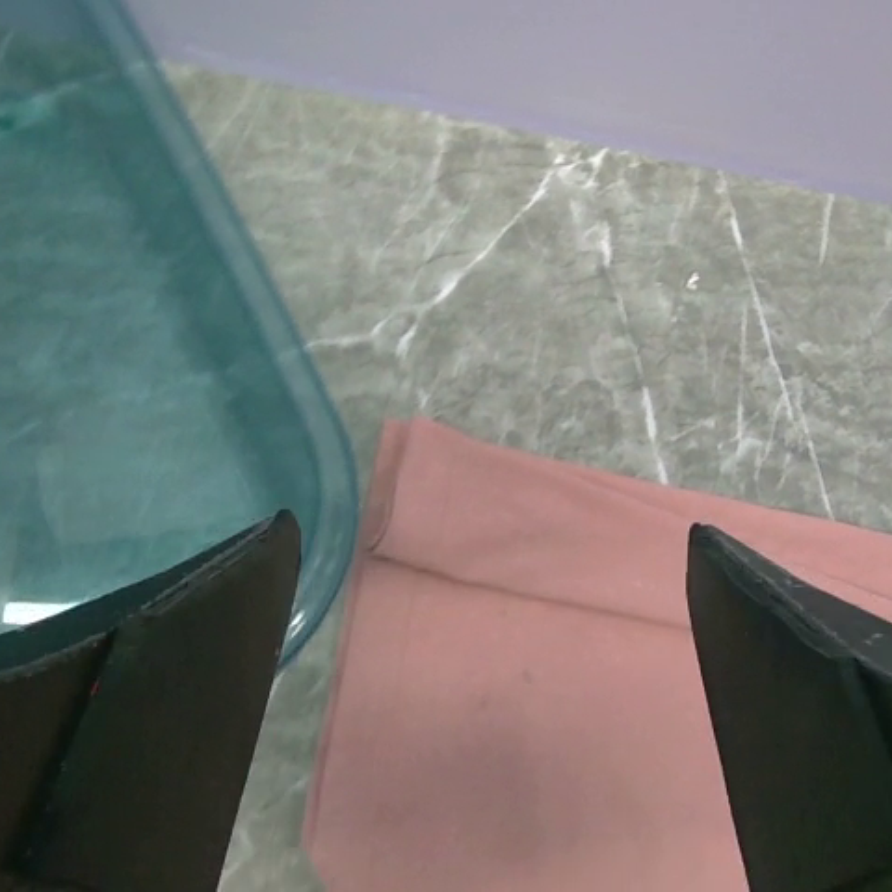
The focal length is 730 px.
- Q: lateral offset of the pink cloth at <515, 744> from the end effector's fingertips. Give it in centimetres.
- Right by 0.4 centimetres.
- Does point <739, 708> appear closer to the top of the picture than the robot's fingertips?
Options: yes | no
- no
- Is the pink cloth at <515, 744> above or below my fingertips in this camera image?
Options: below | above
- below
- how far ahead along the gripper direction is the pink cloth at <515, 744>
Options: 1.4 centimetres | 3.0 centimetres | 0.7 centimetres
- 3.0 centimetres
